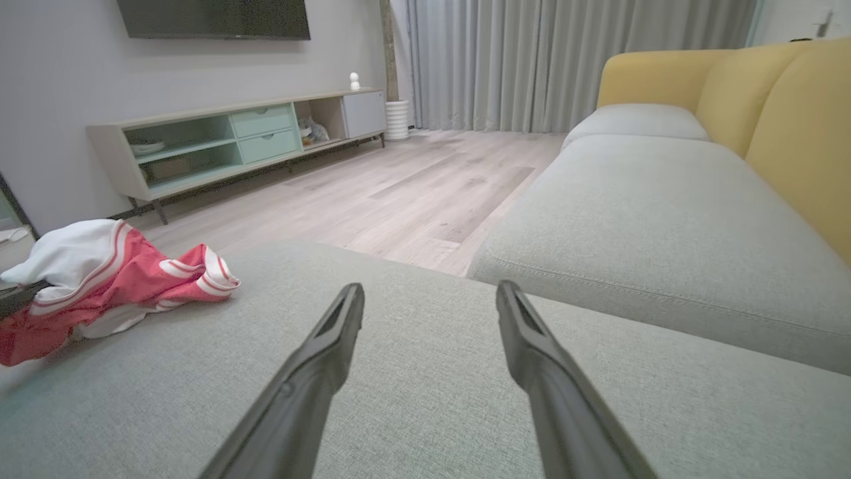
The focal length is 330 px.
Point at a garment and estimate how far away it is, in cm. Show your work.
Pixel: (113, 280)
Edges: (87, 220), (122, 331)
Apparent size = sqrt((122 - 87)^2 + (331 - 220)^2) = 116 px
Physical size: about 13.2 cm
Depth = focal length * physical size / apparent size = 330 * 13.2 / 116 = 37.6 cm
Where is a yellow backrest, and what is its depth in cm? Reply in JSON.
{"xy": [784, 120], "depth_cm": 85.0}
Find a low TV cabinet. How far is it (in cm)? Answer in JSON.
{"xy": [220, 140], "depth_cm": 188.0}
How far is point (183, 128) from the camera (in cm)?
187.6
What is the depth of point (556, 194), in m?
0.698
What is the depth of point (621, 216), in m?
0.570
